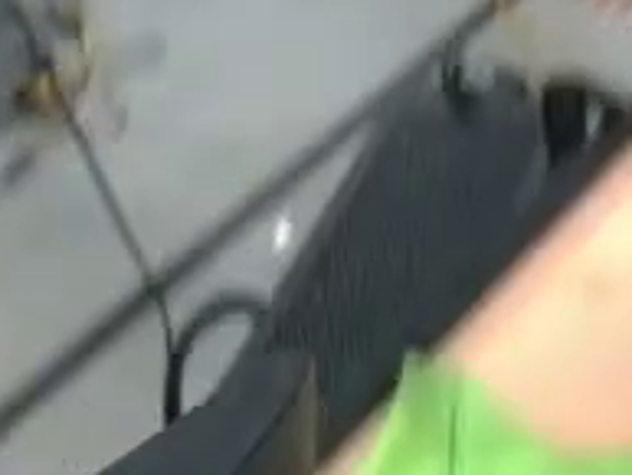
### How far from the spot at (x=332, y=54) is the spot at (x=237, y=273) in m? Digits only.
0.74

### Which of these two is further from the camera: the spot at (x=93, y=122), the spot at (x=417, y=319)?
spot at (x=93, y=122)

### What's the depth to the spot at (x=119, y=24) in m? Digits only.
2.94

